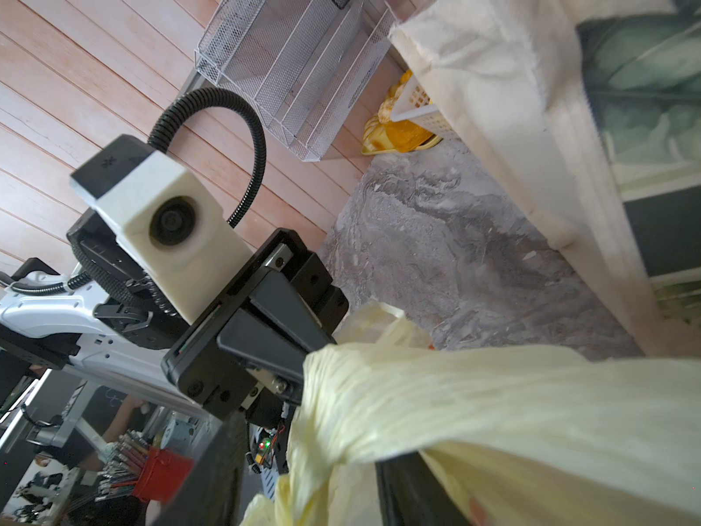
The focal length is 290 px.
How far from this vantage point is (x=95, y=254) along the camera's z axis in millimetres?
169

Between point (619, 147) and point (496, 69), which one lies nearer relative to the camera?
point (619, 147)

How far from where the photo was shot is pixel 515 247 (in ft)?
1.171

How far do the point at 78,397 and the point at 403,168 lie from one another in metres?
0.980

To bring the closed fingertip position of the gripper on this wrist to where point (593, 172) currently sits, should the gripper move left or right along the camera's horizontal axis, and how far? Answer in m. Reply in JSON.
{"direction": "right", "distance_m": 0.122}

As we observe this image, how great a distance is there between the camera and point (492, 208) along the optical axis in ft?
1.338

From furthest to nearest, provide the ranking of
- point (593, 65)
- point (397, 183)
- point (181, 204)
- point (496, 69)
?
point (397, 183), point (496, 69), point (593, 65), point (181, 204)

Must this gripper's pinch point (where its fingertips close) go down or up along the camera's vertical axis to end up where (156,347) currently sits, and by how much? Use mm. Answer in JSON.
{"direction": "down", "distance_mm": 21}

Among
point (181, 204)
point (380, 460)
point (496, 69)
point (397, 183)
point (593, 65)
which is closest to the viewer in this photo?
point (380, 460)

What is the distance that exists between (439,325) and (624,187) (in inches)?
9.84

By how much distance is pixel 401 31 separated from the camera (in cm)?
19.0

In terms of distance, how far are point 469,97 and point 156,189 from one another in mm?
202

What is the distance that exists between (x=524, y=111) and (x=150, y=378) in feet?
1.628

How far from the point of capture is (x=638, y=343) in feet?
0.797

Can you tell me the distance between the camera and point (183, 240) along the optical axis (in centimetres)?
11.1

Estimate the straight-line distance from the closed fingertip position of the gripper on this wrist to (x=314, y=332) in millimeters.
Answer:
41

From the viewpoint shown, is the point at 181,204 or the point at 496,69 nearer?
the point at 181,204

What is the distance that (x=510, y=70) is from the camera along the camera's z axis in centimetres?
17.6

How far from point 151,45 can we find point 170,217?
2.313 ft

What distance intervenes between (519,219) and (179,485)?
82.8 cm

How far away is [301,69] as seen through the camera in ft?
1.979

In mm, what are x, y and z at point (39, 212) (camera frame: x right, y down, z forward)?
(-660, -101, 528)

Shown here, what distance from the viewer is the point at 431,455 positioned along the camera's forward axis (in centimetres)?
8.5

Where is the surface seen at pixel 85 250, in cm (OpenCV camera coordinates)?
(-17.3, -0.8, 16.8)

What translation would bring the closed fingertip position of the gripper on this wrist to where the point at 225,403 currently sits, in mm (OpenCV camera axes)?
(-54, 24, 61)

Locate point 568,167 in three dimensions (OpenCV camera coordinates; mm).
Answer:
(97, -41, 150)

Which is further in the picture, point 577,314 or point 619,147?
point 577,314
